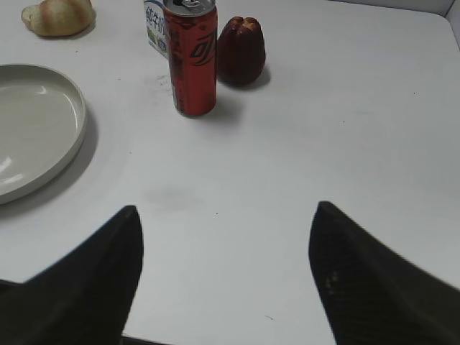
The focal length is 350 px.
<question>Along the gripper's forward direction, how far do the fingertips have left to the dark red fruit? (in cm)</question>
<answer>35.9 cm</answer>
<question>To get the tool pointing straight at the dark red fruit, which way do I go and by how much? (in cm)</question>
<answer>2.3 cm to the right and 1.5 cm up</answer>
